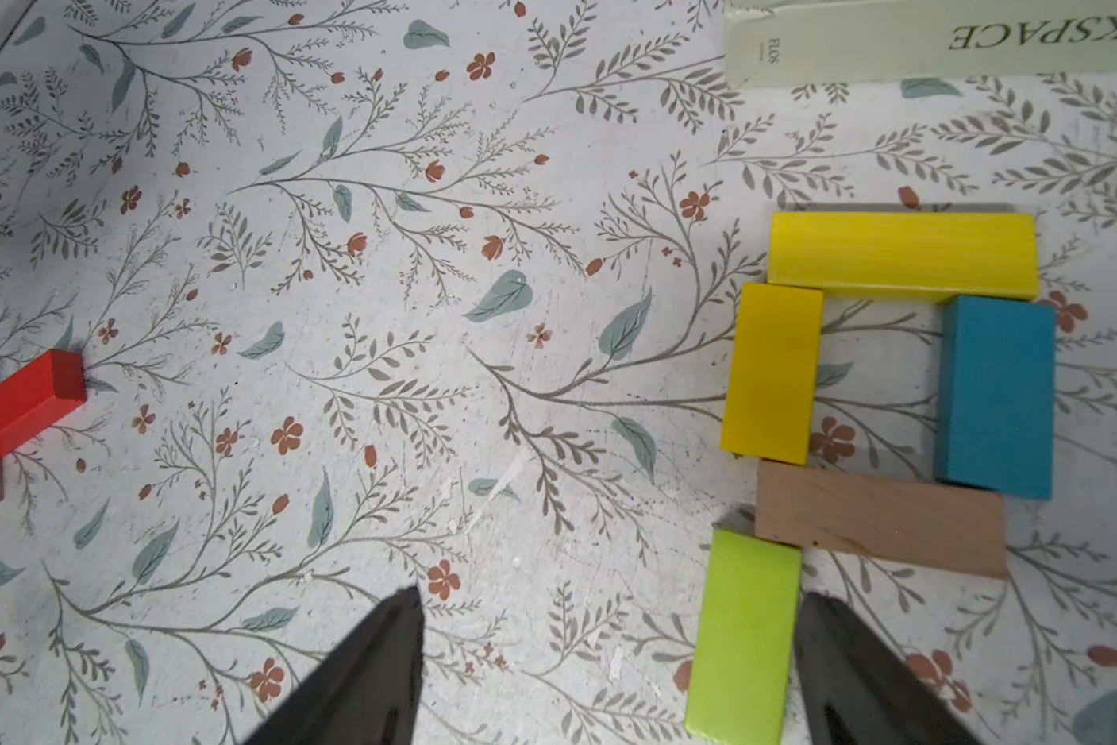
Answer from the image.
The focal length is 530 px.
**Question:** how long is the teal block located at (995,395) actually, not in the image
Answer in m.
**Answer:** Roughly 0.06m.

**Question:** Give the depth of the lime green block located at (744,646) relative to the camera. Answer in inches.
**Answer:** Roughly 7in.

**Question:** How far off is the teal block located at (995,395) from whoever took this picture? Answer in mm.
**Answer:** Roughly 178mm.

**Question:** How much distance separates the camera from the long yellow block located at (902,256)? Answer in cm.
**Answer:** Roughly 20cm.

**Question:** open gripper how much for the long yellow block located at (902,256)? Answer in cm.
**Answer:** Roughly 3cm.

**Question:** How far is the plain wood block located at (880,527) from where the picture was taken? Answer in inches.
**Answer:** Roughly 7in.

